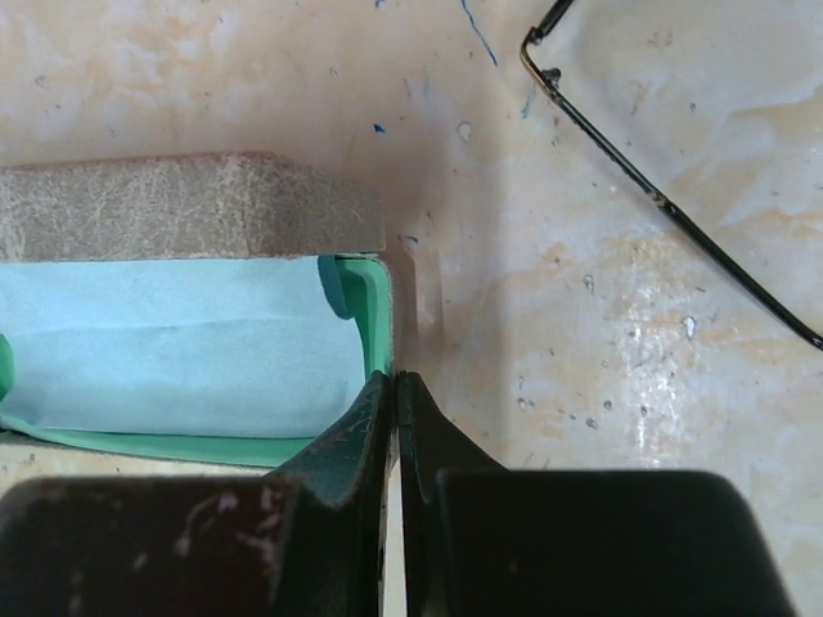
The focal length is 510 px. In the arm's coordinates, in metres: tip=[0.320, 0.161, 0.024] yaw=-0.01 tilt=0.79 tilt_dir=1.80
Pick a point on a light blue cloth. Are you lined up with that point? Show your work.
Light blue cloth: at (229, 347)
Where the gripper would land if lowered straight down: (408, 372)
Gap right in the image: about -0.058 m
Gap up in the image: about 0.006 m
Image right, in the arm's axes = (cos(yaw), sin(yaw)) = (cos(-0.01), sin(-0.01)) = (1.000, -0.010)
Image up, in the arm's axes = (-sin(yaw), cos(yaw)) = (0.010, 1.000)
Move = gap right * image right + gap up * image up = -0.058 * (1.000, -0.010) + 0.006 * (0.010, 1.000) = (-0.058, 0.007) m
Target = tip + move = (0.320, 0.161) + (-0.058, 0.007) = (0.262, 0.168) m
Distance to move = sqrt((-0.058)^2 + 0.007^2) = 0.058 m
Lined up (within 0.02 m)? 0.058 >= 0.02, so no
